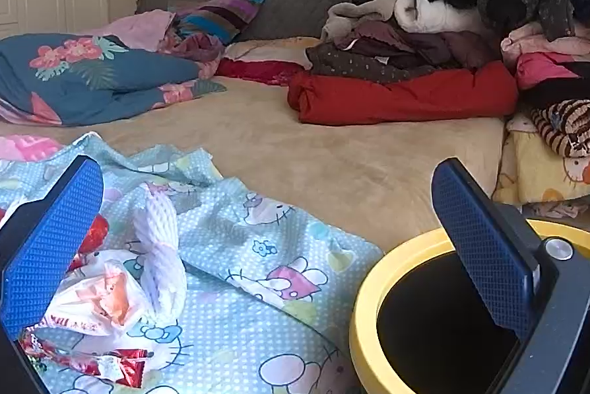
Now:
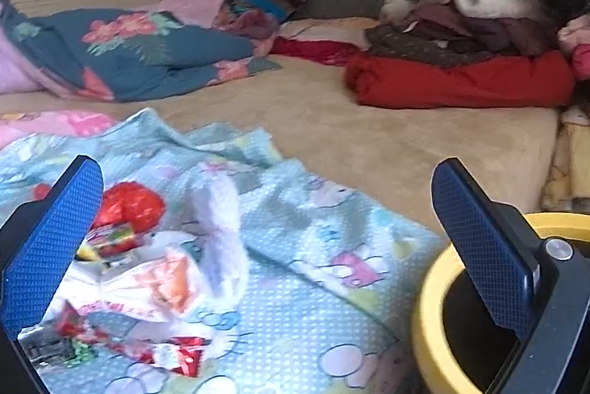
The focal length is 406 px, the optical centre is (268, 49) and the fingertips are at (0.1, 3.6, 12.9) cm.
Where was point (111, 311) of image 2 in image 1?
[57, 326]
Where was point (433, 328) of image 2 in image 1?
[369, 337]
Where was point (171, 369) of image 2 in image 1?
[116, 380]
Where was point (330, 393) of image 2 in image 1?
out of view
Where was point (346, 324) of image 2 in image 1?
[284, 335]
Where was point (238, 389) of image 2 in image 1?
out of view
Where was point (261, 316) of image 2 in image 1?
[200, 329]
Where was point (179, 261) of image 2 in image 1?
[117, 277]
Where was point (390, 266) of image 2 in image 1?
[327, 278]
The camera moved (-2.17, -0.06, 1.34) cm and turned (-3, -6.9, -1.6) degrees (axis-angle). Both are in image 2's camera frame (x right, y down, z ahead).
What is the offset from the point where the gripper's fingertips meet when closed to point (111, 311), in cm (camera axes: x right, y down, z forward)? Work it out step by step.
In image 1: (57, 326)
Lens distortion: too large to triangulate
Depth by eye ≈ 26.8 cm
Right of the camera ≈ -13.1 cm
Down from the camera ≈ 21.8 cm
Offset = (right, down, depth) − fingertips = (-13.1, 21.8, 26.8) − (0.1, 3.6, 12.9) = (-13.2, 18.2, 13.9) cm
Between the fingers? no
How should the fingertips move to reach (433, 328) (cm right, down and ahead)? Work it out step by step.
In image 1: (369, 337)
Lens distortion: too large to triangulate
Depth by eye ≈ 21.3 cm
Right of the camera ≈ 11.3 cm
Down from the camera ≈ 19.1 cm
Offset = (right, down, depth) − fingertips = (11.3, 19.1, 21.3) − (0.1, 3.6, 12.9) = (11.2, 15.5, 8.4) cm
Between the fingers? no
